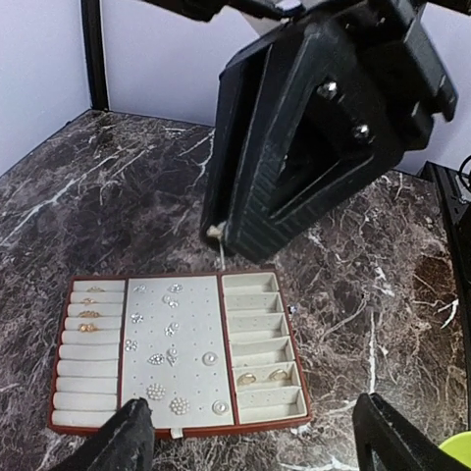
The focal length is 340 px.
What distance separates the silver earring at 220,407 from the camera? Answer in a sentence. The camera is 9.3 inches from the silver earring at 220,407.
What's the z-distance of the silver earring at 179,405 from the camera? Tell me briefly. Depth: 9.1 inches.
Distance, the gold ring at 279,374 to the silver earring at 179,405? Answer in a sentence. The distance is about 3.4 inches.
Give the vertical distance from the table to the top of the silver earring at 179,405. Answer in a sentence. Its top is 1.0 inches up.
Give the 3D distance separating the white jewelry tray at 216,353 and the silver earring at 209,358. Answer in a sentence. I get 0.3 inches.
